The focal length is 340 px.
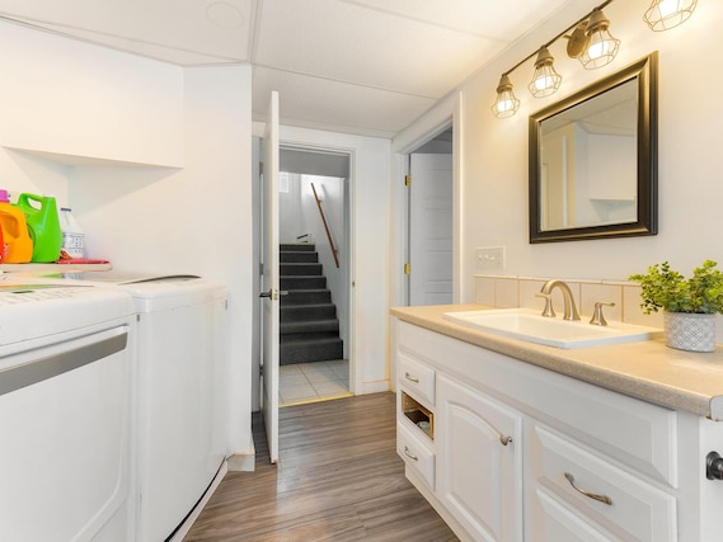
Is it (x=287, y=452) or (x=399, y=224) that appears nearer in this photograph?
(x=287, y=452)

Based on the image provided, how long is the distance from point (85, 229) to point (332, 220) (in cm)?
316

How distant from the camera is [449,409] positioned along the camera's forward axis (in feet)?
4.13

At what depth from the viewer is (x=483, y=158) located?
5.95 ft

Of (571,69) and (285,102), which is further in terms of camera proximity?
(285,102)

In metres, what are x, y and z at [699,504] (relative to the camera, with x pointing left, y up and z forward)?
(-0.59, -0.41, 0.59)

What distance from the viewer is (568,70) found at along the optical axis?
1.35 m

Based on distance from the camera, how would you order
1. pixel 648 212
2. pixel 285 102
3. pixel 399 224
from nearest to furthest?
pixel 648 212 < pixel 285 102 < pixel 399 224

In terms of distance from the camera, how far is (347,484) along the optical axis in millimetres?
1638

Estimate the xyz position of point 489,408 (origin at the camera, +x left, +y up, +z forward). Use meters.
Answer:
(-0.40, -0.43, 1.06)

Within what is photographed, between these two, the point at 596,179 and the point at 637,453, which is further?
the point at 596,179

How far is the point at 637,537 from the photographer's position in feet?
2.23

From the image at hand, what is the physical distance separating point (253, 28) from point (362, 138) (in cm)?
135

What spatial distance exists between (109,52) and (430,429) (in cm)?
231

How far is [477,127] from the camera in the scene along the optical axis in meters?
1.85

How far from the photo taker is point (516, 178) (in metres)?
1.61

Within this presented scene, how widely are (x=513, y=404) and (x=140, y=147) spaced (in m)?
1.95

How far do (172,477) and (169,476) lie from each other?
18mm

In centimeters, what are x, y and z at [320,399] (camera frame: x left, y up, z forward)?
(32, -102, 266)

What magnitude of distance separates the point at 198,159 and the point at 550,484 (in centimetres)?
196

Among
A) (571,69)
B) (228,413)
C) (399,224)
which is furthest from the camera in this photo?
(399,224)

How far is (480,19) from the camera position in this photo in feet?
4.68

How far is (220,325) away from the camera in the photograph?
1.60m
